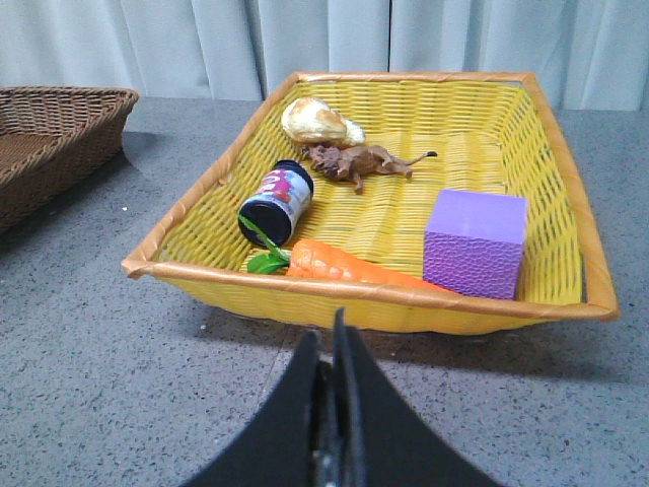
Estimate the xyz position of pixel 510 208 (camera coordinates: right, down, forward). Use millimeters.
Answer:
(129, -16, 340)

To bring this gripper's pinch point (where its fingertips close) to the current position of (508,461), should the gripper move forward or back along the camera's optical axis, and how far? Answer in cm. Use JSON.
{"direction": "forward", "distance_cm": 15.0}

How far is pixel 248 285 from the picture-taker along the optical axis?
29.8 centimetres

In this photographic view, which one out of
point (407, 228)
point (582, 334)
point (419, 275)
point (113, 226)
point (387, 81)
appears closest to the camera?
point (582, 334)

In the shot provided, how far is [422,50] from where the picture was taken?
691 mm

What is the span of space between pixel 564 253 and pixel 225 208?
0.260 meters

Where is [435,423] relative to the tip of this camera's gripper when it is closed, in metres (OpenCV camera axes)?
(0.062, 0.077, 0.170)

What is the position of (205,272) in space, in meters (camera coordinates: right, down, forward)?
(-0.070, 0.024, 0.301)

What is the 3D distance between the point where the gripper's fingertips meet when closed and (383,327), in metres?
0.217

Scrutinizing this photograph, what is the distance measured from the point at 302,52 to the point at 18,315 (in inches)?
20.46

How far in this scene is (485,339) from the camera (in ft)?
1.111

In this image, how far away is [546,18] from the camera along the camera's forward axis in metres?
0.640

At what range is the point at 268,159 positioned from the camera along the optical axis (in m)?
0.510

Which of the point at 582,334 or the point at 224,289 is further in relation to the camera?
the point at 582,334

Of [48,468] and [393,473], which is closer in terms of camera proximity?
[393,473]

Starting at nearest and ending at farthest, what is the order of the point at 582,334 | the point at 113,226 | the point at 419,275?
the point at 582,334, the point at 419,275, the point at 113,226

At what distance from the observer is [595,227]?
0.323 metres

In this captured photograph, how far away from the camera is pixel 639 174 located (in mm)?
525

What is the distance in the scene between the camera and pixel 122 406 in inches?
12.10

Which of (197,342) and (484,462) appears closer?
(484,462)

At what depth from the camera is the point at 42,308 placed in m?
0.388

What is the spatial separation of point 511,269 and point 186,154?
1.436 feet

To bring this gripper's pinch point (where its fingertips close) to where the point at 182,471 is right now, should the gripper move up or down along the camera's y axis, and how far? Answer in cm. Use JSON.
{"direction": "down", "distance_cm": 9.7}

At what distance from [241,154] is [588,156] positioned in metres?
0.386

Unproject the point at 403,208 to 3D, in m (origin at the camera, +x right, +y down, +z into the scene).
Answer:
(0.078, -0.022, 0.474)

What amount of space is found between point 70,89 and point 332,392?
659mm

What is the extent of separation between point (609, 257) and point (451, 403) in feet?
0.684
